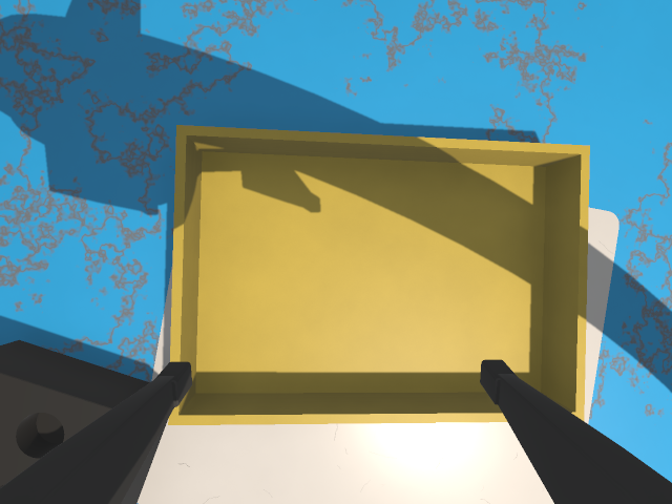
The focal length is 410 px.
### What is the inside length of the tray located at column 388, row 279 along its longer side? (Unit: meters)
0.285

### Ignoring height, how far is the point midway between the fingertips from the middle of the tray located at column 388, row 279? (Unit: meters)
0.056

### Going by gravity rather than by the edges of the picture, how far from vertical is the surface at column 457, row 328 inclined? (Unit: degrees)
90

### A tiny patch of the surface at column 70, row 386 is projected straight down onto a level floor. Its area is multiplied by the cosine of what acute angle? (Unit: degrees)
90

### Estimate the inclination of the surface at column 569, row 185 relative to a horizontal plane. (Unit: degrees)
90

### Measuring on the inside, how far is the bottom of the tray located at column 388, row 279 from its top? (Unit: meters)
0.044

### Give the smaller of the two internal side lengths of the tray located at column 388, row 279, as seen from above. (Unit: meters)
0.191

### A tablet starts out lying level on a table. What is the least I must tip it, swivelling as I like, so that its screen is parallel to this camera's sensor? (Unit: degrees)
5

